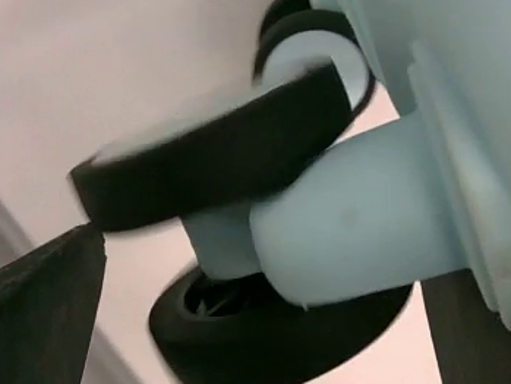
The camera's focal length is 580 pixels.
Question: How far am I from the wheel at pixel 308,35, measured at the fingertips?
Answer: approximately 116 mm

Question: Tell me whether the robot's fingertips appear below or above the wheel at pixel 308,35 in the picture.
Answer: below

